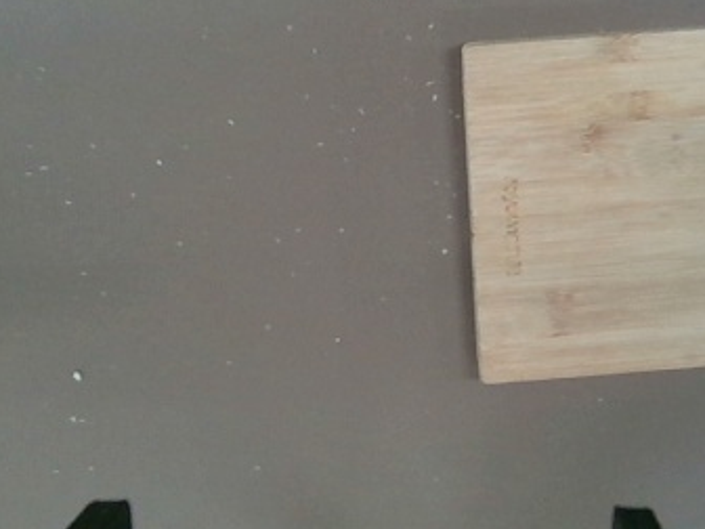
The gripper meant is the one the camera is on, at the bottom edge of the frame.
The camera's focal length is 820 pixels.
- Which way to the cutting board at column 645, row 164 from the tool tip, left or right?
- Right
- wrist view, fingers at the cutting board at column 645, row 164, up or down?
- Up
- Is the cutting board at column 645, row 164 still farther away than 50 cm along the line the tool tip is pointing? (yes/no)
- No
